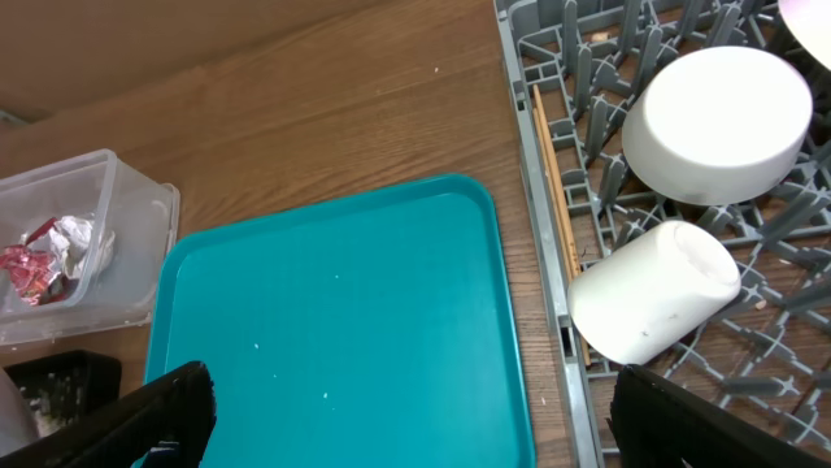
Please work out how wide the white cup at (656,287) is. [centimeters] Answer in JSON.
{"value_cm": 6.3}
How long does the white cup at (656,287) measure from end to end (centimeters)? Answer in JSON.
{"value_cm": 10.0}
